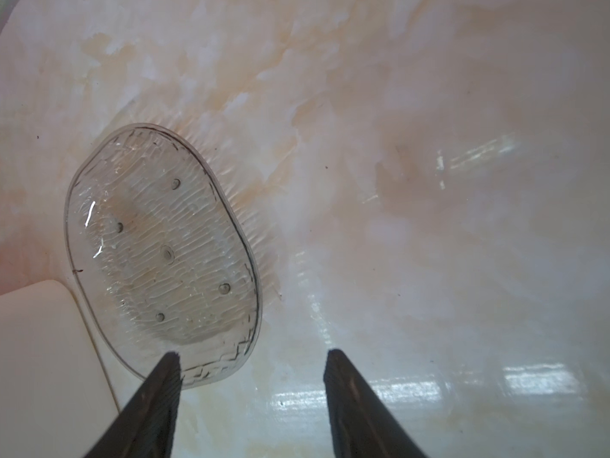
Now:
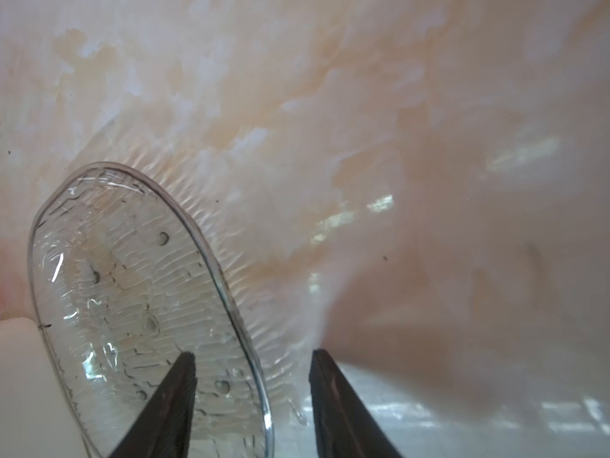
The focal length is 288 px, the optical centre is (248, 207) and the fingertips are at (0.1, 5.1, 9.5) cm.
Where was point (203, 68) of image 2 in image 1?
[202, 55]
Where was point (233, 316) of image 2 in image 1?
[238, 228]
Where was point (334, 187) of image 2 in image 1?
[293, 126]
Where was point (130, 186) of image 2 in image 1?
[151, 144]
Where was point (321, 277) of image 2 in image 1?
[288, 190]
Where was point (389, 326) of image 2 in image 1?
[330, 212]
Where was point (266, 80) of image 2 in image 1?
[245, 60]
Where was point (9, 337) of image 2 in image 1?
[35, 296]
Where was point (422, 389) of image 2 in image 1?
[353, 258]
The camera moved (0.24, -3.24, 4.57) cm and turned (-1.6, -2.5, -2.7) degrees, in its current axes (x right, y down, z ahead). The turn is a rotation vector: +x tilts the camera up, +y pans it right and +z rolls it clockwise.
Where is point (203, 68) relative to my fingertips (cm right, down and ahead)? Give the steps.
Same point in image 1: (202, 55)
Lens distortion: small, but non-square pixels can throw off triangulation
Estimated depth ≈ 10.5 cm
Right of the camera ≈ -1.6 cm
Down from the camera ≈ -4.7 cm
Offset = (right, down, depth) − fingertips = (-1.6, -4.7, 10.5) − (0.1, 5.1, 9.5) = (-1.7, -9.8, 1.0) cm
Would closing now pinch that exact spot? no
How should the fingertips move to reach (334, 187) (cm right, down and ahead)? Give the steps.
Same point in image 1: (293, 126)
Lens distortion: small, but non-square pixels can throw off triangulation
Estimated depth ≈ 8.8 cm
Right of the camera = (x − centre x) × depth / focal length = (334 − 248) × 8.8 / 288 = 2.6 cm
Down from the camera = (y − centre y) × depth / focal length = (187 − 207) × 8.8 / 288 = -0.6 cm
Offset = (right, down, depth) − fingertips = (2.6, -0.6, 8.8) − (0.1, 5.1, 9.5) = (2.5, -5.7, -0.7) cm
Would closing now pinch that exact spot? no
